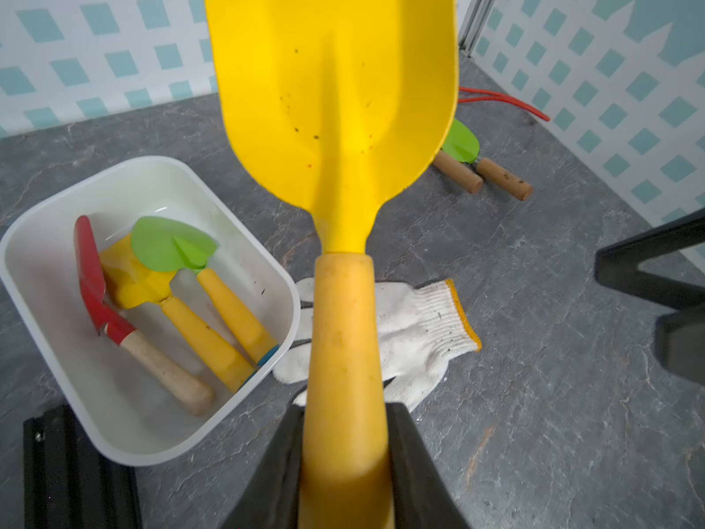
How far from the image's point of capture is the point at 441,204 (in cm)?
41.2

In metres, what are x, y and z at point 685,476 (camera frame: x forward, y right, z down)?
(0.299, 0.318, 0.190)

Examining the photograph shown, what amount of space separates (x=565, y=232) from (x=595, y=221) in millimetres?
62

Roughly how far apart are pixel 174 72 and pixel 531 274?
57.1 cm

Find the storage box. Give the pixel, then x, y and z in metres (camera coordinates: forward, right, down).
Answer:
(121, 412), at (0.226, -0.179, 0.107)

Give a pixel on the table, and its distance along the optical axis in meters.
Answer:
(556,412), 0.306 meters

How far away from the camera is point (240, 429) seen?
25.8 centimetres

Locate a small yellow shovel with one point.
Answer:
[132, 279]

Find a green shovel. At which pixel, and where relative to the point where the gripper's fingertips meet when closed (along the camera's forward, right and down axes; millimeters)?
(167, 242), offset (193, -183, -69)

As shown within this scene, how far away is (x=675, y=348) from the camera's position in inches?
3.76

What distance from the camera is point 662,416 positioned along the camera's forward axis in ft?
1.05

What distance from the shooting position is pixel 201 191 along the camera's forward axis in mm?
291

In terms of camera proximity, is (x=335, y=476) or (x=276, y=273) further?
(x=276, y=273)

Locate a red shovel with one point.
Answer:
[93, 275]

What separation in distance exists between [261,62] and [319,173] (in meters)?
0.04

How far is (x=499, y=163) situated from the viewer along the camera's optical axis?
1.537 feet

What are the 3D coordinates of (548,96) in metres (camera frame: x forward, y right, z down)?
(0.582, 0.383, -0.308)

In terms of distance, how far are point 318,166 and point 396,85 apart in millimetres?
33

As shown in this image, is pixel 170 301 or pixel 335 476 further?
pixel 170 301

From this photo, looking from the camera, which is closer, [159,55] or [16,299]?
[16,299]

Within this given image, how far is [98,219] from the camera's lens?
291mm

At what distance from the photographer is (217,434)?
0.25 metres
